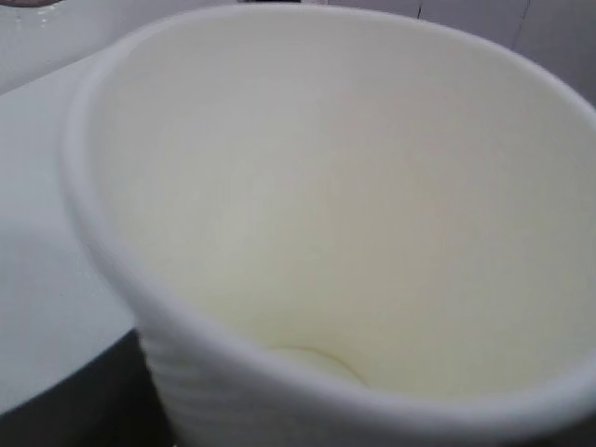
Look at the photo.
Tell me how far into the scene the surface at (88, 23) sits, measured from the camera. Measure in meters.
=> 0.551
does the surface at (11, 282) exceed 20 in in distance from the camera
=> no
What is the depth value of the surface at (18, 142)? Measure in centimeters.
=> 39.7
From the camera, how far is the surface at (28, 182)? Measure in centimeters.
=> 35.2
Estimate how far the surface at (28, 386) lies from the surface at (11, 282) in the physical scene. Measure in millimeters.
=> 76
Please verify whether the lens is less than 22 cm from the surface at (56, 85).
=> no
